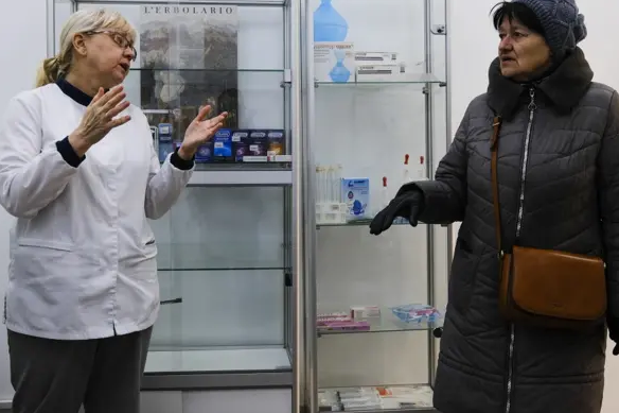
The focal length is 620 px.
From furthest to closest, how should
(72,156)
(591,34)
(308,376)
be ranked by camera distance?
(591,34) → (308,376) → (72,156)

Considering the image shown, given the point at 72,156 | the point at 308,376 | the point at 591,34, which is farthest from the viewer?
the point at 591,34

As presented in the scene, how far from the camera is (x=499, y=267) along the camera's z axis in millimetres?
1643

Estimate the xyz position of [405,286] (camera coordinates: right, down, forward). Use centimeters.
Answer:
(42, 34, 269)

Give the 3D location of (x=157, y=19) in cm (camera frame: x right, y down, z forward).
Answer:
(-61, -74, 247)

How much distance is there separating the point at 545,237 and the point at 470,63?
4.19 ft

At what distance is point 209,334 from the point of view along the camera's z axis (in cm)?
271

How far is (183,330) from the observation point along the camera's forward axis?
267 centimetres

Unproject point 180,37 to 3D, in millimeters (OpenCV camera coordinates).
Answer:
(-513, -671, 2467)

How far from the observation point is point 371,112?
262cm

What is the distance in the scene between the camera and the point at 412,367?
8.85ft

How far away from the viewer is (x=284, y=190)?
2581 millimetres

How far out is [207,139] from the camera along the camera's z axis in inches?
76.5

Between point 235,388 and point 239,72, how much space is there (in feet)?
4.08

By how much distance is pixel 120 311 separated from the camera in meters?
1.78

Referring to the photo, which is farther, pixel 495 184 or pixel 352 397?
pixel 352 397

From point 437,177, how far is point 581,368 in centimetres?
66

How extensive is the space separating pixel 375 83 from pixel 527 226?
996mm

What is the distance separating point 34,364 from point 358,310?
1.28 metres

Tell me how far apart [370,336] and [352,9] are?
55.2 inches

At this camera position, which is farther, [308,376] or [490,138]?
[308,376]

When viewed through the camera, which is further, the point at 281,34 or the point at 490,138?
the point at 281,34

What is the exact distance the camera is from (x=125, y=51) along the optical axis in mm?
1877
